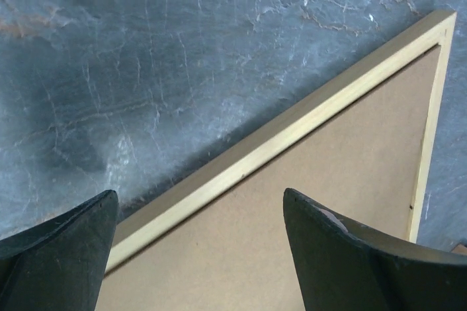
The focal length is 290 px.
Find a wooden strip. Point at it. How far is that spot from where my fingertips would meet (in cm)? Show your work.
Where the fingertips would meet: pixel (199, 195), depth: about 14.9 cm
Wooden strip: pixel (209, 182), depth: about 18.0 cm
Forward = object depth - fingertip depth = 18.0 - 14.9 = 3.1 cm
Right of the fingertips: about 0.6 cm
Down from the fingertips: about -0.4 cm
Straight-line distance = sqrt(forward^2 + right^2 + down^2) = sqrt(3.1^2 + 0.6^2 + (-0.4)^2) = 3.2 cm
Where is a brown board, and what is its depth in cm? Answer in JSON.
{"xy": [215, 270], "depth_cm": 23.5}
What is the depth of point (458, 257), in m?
0.064
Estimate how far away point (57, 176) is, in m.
0.148
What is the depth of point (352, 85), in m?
0.192
